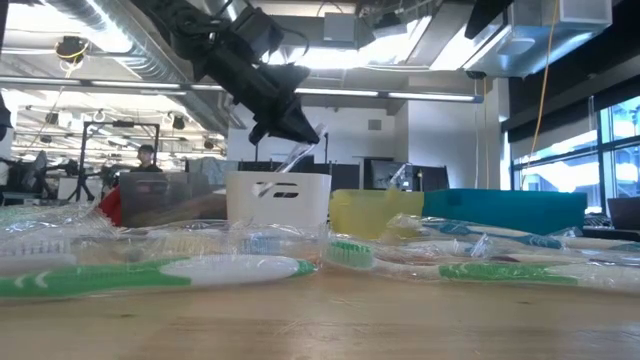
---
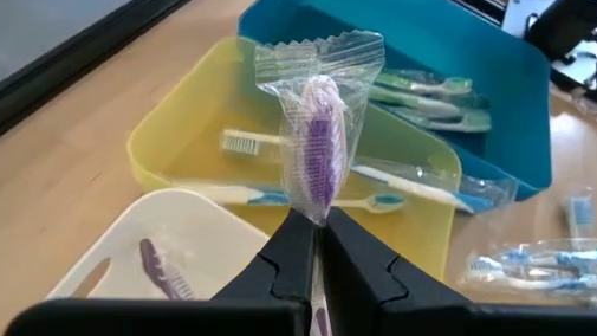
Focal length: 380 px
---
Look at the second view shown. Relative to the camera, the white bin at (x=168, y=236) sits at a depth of 18 cm.
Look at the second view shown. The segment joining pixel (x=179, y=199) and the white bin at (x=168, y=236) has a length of 2 cm.
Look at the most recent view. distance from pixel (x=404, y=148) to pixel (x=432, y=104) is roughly 11 cm
